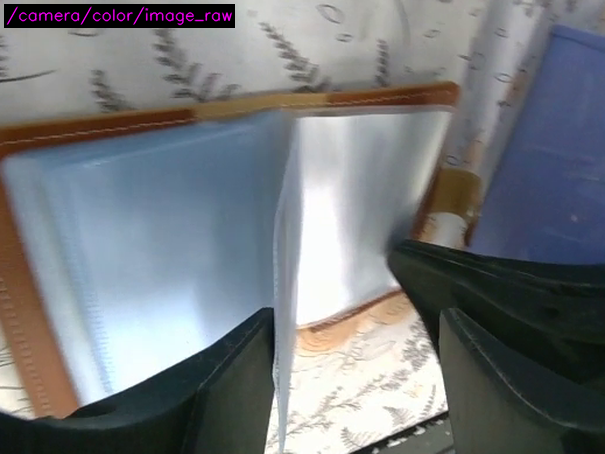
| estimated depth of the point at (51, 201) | 14.0cm. |
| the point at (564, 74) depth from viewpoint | 20.4cm. |
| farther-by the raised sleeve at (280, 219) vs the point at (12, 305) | 2.6cm. |
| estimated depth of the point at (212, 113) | 15.1cm. |
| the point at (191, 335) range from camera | 18.7cm. |
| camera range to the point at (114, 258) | 15.7cm. |
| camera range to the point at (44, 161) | 13.5cm. |
